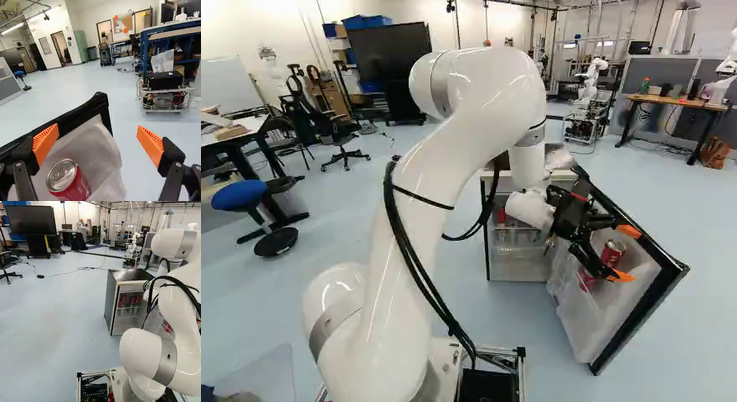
What distance separates the spot at x=137, y=83 from the spot at x=120, y=146?
A: 5.7 ft
B: 3.5 ft
A

ok so the spot at x=51, y=16 and the spot at x=137, y=83, which one is further away from the camera in this shot
A: the spot at x=51, y=16
B: the spot at x=137, y=83
A

Say the depth of the spot at x=189, y=147.
A: 2.8 ft
B: 2.0 ft
C: 1.4 ft
A

Depth estimate for the spot at x=32, y=62, please.
A: 19.2 ft
B: 27.6 ft
B

In the actual world, the spot at x=189, y=147 is how far from the spot at x=51, y=16?
A: 28.3 ft
B: 113.1 ft
C: 56.6 ft
D: 225.8 ft
A

Tell me how far into the scene the spot at x=144, y=92 sits, measured from the camera.
A: 3.9 ft
B: 6.4 ft
A

